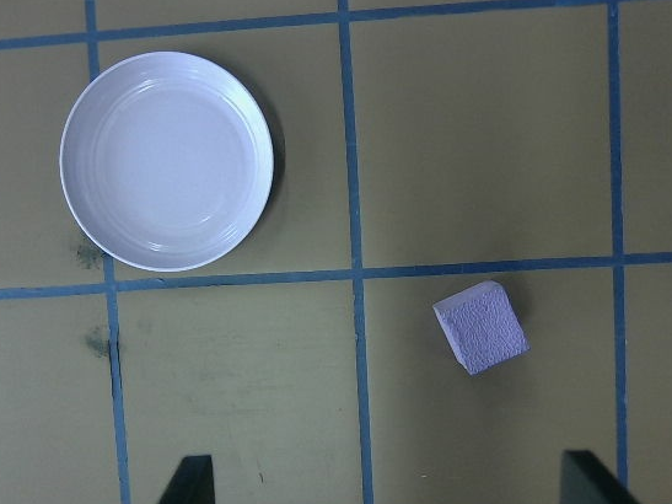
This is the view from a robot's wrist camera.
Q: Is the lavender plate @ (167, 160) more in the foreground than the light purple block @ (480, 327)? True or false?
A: False.
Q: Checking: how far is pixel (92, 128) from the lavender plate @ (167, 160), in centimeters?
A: I'd say 7.4 cm.
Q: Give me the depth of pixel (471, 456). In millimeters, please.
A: Close to 537 mm.
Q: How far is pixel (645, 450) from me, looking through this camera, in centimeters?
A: 52.6 cm from the camera.
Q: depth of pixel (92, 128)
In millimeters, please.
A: Close to 534 mm.
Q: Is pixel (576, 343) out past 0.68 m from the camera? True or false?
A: False.
